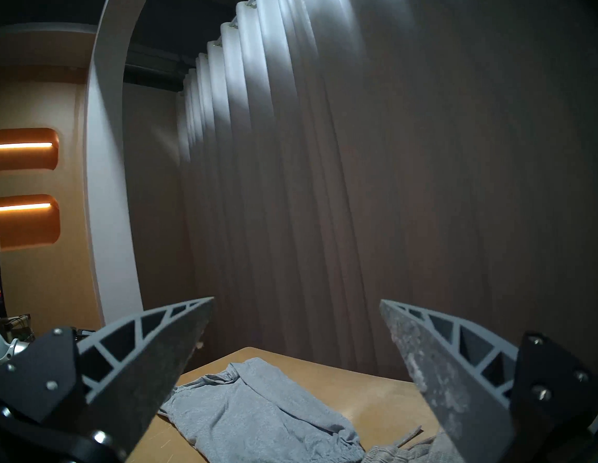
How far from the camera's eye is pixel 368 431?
30.7 cm

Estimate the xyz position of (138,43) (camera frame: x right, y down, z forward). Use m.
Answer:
(-1.574, -1.844, 2.076)

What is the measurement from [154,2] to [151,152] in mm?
1329

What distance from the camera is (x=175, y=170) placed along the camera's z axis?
2346 millimetres

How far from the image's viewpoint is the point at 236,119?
1.619 metres

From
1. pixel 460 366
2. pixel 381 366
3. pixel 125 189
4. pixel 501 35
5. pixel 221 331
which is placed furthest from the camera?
pixel 221 331

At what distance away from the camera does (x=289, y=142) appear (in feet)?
4.240

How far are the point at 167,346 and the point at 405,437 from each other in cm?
34.3

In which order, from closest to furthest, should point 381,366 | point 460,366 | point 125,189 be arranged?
point 460,366 → point 381,366 → point 125,189

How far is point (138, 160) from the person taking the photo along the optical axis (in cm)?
216.2

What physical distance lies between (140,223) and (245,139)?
1.275 metres

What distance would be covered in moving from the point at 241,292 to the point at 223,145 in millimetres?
1044

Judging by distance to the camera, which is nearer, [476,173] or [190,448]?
[190,448]

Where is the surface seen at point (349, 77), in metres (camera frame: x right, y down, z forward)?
(0.220, -0.664, 1.038)

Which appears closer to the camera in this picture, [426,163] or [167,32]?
[426,163]

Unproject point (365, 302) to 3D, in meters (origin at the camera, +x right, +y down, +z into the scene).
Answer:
(0.281, 0.299, 1.050)

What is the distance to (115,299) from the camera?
124.8 centimetres

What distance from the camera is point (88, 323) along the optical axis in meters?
1.563

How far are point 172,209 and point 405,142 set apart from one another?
2092mm

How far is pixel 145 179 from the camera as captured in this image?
2173mm

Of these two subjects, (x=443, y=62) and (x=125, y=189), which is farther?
(x=125, y=189)

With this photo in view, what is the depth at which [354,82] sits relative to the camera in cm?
102.2

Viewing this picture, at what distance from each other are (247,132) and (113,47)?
102.8 cm
